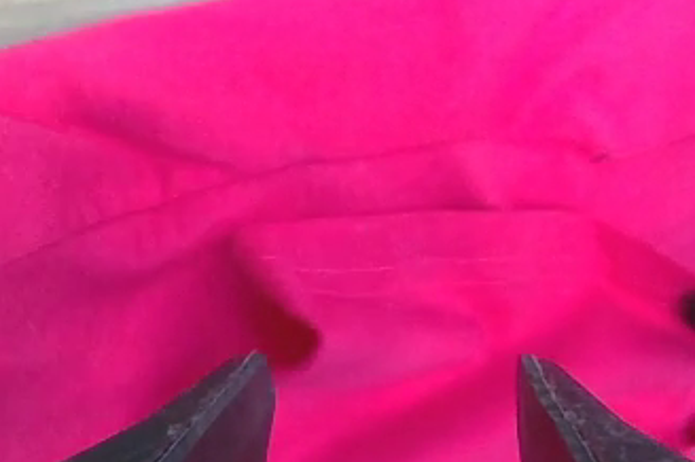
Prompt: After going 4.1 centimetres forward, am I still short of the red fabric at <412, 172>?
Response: yep

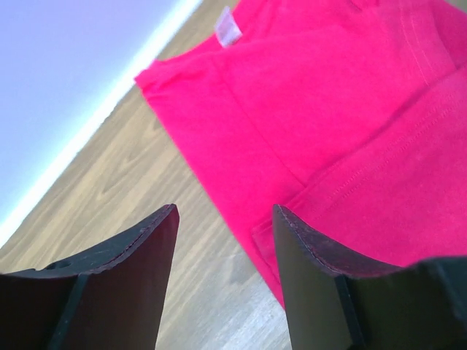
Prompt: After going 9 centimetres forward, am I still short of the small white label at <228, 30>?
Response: yep

